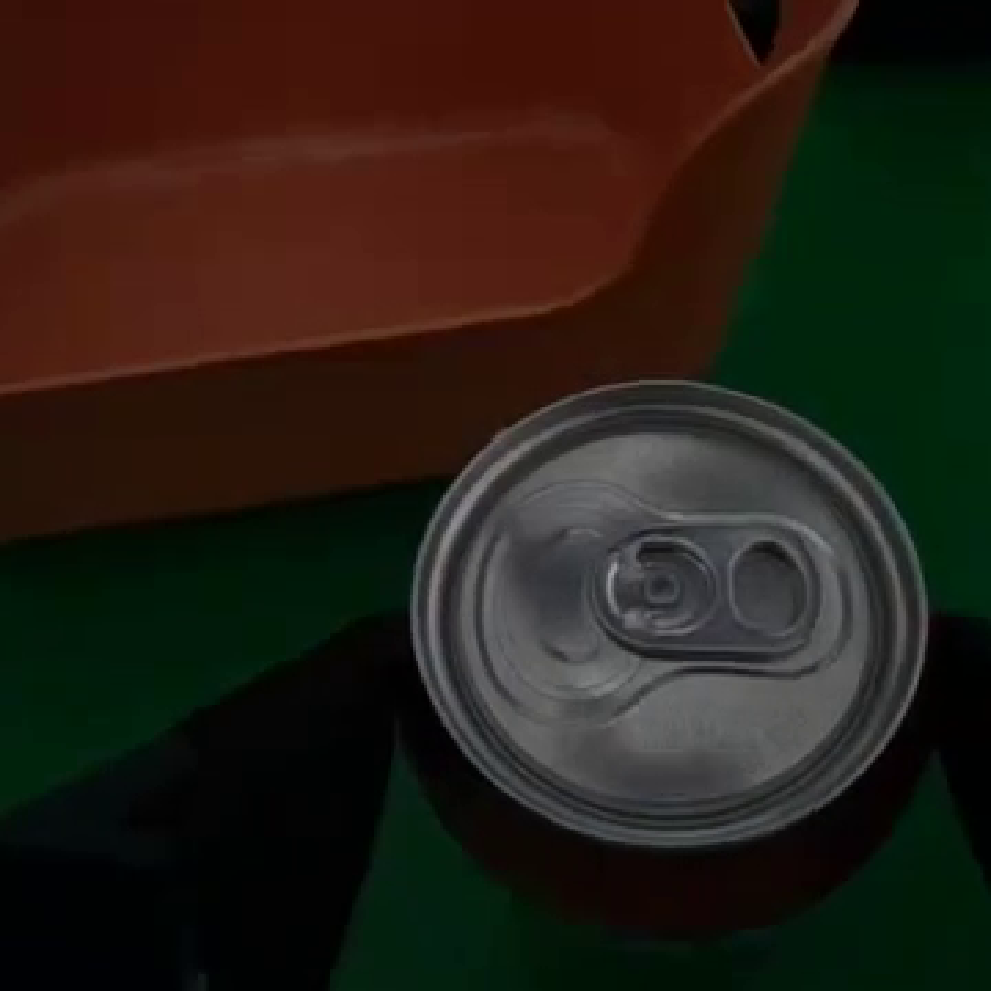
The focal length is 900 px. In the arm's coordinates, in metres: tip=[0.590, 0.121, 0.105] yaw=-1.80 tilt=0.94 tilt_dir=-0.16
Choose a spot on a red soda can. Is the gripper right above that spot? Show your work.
Red soda can: pixel (667, 606)
Going straight down, the gripper lands at: (642, 653)
Offset right in the picture ≈ 0.003 m
Offset up in the picture ≈ 0.000 m
Picture right, in the arm's axes = (cos(yaw), sin(yaw)) = (cos(-1.80), sin(-1.80)) = (-0.227, -0.974)
Picture up, in the arm's axes = (-sin(yaw), cos(yaw)) = (0.974, -0.227)
Move = offset right × picture right + offset up × picture up = 0.003 × (-0.227, -0.974) + 0.000 × (0.974, -0.227) = (-0.001, -0.003) m
Goal = tip + move = (0.590, 0.121) + (-0.001, -0.003) = (0.589, 0.118) m
Length of the move = √((-0.001)² + (-0.003)²) = 0.003 m
Lined up (within 0.02 m)? 0.003 < 0.02, so yes
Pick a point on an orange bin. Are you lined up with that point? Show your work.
Orange bin: pixel (221, 249)
Going straight down, the gripper lands at: (642, 653)
Offset right in the picture ≈ -0.126 m
Offset up in the picture ≈ 0.180 m
Picture right, in the arm's axes = (cos(yaw), sin(yaw)) = (cos(-1.80), sin(-1.80)) = (-0.227, -0.974)
Picture up, in the arm's axes = (-sin(yaw), cos(yaw)) = (0.974, -0.227)
Move = offset right × picture right + offset up × picture up = -0.126 × (-0.227, -0.974) + 0.180 × (0.974, -0.227) = (0.204, 0.082) m
Goal = tip + move = (0.590, 0.121) + (0.204, 0.082) = (0.794, 0.203) m
Length of the move = √(0.204² + 0.082²) = 0.220 m
Lined up (within 0.02 m)? 0.220 ≥ 0.02, so no
